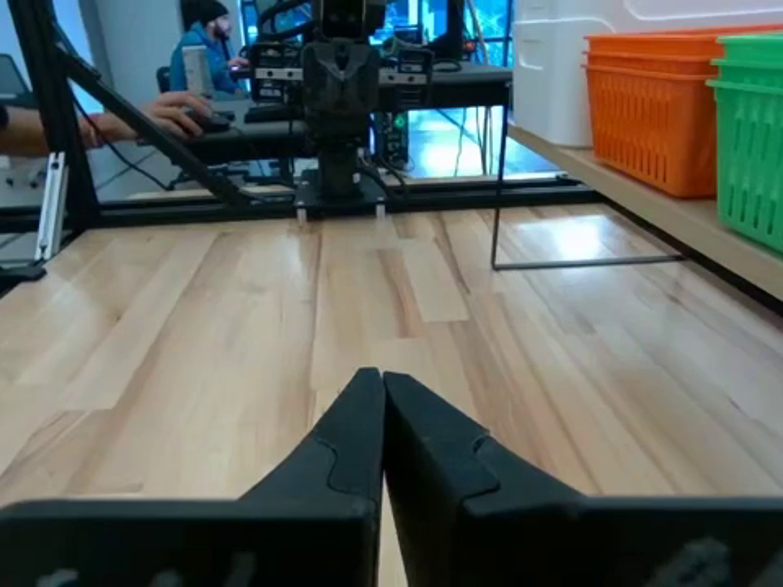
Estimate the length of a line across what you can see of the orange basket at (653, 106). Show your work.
Real span: about 5.3 cm
Opposite edges: (650, 72), (650, 183)
Span in pixels = 183 - 72 = 111 px
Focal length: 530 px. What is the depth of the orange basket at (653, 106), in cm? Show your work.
Depth = focal length * real span / span in pixels = 530 * 5.3 / 111 = 25.3 cm
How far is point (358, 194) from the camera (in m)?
0.729
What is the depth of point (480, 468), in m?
0.065
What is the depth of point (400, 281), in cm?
53.6
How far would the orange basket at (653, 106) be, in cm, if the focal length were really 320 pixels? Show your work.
Depth = focal length * real span / span in pixels = 320 * 5.3 / 111 = 15.3 cm
